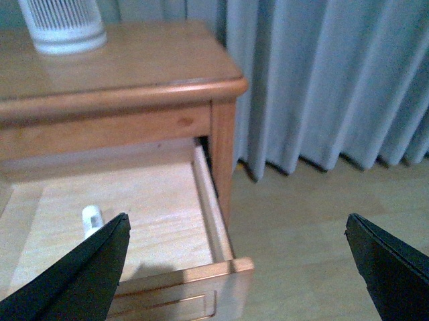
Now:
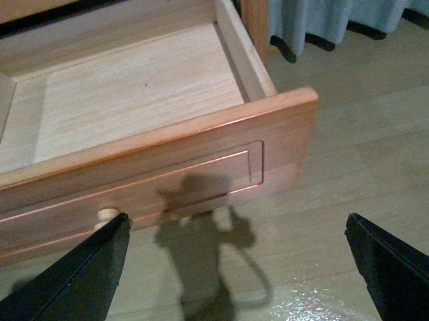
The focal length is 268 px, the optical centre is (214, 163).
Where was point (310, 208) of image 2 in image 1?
out of view
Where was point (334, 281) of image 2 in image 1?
out of view
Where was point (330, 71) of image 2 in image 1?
[284, 195]
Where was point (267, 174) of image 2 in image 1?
[218, 309]
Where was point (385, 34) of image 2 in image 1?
[326, 170]
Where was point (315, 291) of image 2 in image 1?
out of view
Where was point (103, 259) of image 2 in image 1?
on the gripper
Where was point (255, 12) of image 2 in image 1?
[222, 167]
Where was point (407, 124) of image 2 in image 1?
[344, 250]
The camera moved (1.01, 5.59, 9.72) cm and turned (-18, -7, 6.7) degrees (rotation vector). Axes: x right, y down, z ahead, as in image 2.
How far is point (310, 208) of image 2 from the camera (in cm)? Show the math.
Match in image 1: out of view, so can't triangulate
Depth ~ 56.2 cm
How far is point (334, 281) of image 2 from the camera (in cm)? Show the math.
Match in image 1: out of view, so can't triangulate
Depth ~ 49.2 cm
